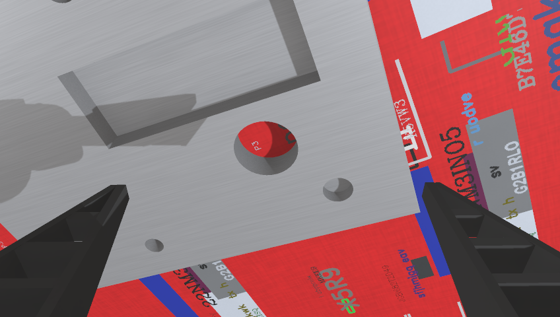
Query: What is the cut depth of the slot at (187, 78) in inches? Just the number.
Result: 0.4
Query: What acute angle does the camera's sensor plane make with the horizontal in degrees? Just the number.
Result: 35
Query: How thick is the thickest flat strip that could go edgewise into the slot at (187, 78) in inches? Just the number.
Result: 1.4
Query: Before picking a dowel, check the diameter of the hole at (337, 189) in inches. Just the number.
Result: 0.5
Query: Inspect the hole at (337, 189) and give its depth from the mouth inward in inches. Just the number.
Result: 0.3
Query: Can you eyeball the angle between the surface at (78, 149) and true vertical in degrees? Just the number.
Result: 90
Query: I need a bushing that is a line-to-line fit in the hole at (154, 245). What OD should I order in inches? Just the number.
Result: 0.4
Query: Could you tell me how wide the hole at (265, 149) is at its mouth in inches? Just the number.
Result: 1.1
